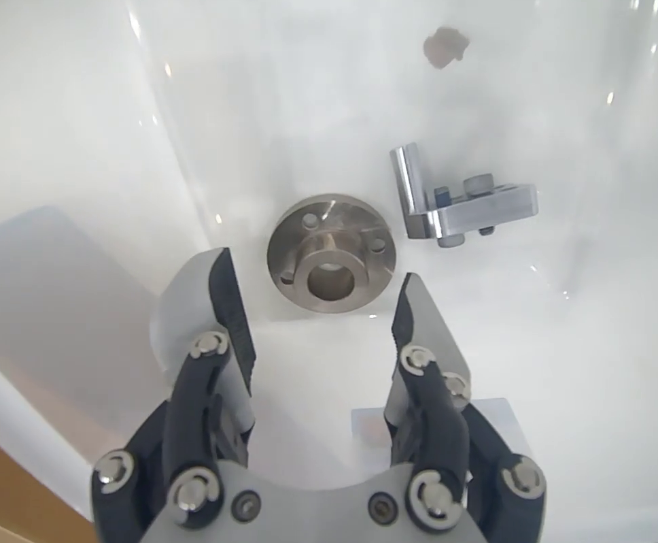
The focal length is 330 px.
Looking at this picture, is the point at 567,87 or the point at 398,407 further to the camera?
the point at 567,87

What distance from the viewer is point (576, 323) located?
6.64 inches

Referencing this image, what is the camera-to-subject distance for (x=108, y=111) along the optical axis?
0.109m

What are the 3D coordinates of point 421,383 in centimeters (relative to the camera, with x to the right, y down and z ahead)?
(2.4, 2.9, 8.6)

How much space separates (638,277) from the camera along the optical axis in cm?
15.4

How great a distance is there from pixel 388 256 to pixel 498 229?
4.7cm

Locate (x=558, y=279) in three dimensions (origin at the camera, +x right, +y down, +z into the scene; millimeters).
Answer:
(104, 4, 154)

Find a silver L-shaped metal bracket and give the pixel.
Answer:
[461, 206]

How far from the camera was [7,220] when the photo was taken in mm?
128

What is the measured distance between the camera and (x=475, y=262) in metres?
0.148

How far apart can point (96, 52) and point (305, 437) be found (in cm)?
23.1

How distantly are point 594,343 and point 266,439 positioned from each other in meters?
0.204

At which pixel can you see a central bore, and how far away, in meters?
[330,269], 0.136 meters

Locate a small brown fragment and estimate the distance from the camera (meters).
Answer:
(444, 45), 0.105 meters

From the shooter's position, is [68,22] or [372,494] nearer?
[372,494]

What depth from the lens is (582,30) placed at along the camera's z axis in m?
0.103

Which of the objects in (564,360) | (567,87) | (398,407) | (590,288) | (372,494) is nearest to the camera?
(372,494)

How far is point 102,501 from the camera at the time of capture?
61 millimetres

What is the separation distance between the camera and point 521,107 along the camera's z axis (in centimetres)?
11.5

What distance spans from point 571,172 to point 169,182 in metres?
0.154
